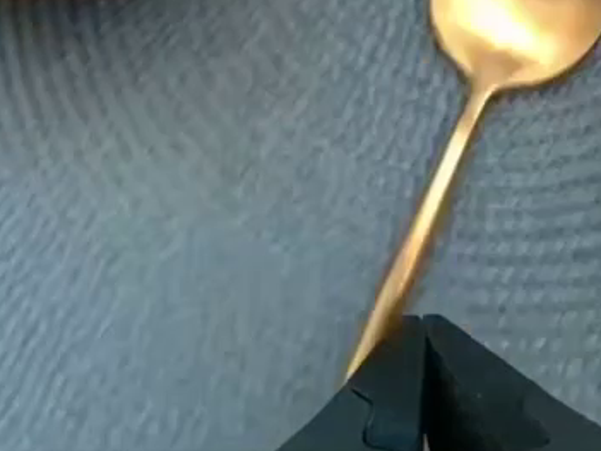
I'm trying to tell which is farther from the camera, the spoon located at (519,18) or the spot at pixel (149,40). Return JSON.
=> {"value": "spot at pixel (149,40)"}
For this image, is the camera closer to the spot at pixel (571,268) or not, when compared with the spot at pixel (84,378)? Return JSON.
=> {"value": true}
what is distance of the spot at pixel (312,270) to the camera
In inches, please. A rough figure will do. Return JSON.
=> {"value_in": 5}
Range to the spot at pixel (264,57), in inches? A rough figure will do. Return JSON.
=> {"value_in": 5}
